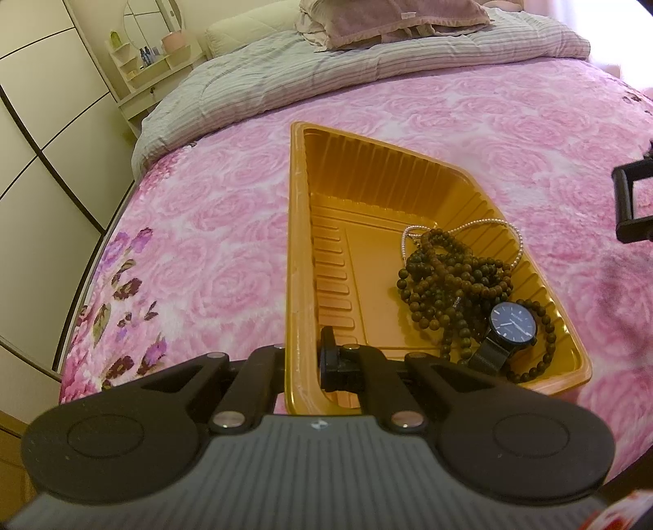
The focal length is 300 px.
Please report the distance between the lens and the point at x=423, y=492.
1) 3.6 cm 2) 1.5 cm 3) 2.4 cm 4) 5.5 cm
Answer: 1
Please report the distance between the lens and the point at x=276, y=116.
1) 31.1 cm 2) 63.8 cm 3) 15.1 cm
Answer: 2
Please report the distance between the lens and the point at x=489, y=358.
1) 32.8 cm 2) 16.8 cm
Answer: 2
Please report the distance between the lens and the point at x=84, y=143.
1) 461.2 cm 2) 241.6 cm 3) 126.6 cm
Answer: 3
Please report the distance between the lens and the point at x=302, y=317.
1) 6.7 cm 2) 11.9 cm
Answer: 2
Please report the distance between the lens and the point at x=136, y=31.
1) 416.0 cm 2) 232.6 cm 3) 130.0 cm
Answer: 3
